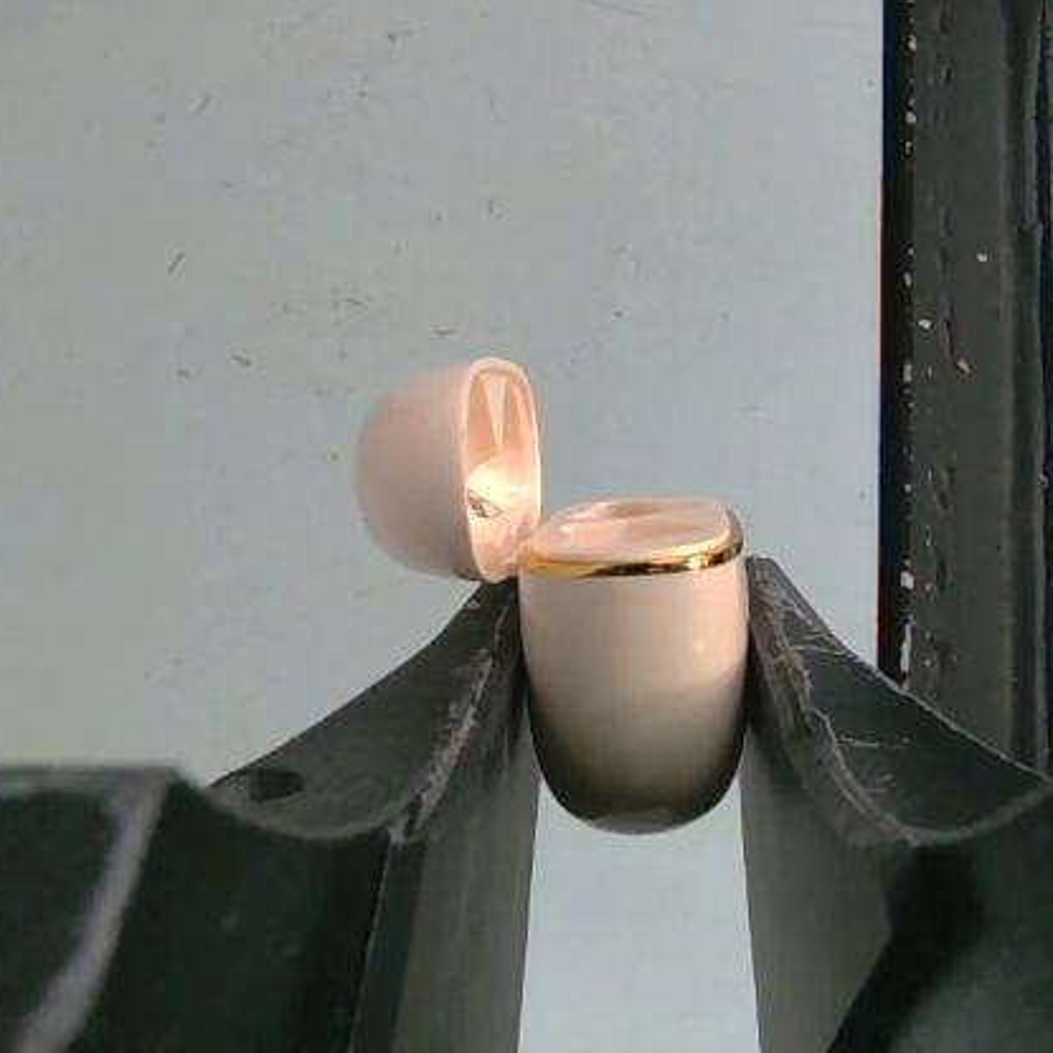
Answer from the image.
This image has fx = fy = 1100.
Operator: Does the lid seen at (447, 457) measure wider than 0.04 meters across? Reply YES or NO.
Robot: NO
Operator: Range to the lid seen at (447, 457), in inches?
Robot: Depth: 4.2 inches.
